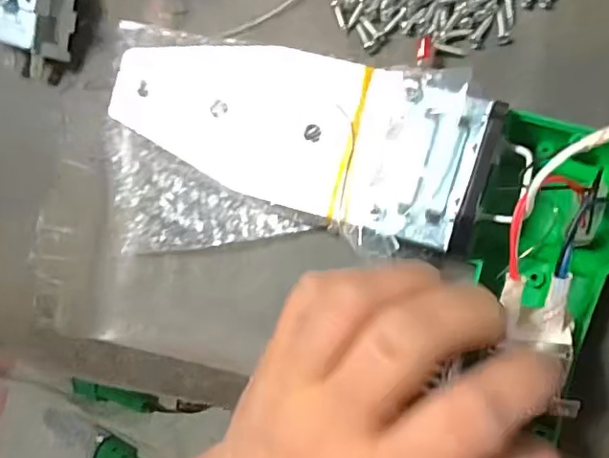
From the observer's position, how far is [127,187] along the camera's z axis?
0.239 meters

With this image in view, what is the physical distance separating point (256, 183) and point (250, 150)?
1.3 centimetres

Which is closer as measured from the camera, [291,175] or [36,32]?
[291,175]

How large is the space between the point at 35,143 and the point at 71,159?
0.068ft

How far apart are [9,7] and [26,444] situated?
1104 mm

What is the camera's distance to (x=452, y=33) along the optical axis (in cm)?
22.4

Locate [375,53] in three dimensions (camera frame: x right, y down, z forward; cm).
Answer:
(3.2, -7.5, 23.4)

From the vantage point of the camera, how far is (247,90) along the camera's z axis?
22.3 cm

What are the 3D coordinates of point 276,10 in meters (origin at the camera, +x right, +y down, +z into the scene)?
(-0.010, -0.095, 0.246)

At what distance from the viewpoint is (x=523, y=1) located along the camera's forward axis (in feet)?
0.712

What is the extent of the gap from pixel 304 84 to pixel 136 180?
8.2 cm

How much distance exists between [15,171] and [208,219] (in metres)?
0.100

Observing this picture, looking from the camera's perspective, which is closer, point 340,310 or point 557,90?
point 340,310

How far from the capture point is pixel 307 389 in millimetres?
149

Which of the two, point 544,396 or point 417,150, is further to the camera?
point 417,150

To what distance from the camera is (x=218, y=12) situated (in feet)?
0.830

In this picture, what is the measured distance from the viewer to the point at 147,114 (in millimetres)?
235

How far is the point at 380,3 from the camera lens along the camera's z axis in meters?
0.233

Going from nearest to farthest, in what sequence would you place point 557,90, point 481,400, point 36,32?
point 481,400
point 557,90
point 36,32

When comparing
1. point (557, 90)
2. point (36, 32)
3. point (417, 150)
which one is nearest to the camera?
point (417, 150)

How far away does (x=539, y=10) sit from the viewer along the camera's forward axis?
21.7 cm

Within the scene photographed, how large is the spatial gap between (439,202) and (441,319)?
7.1 cm

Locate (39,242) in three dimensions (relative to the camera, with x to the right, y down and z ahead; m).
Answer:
(-0.120, 0.007, 0.269)
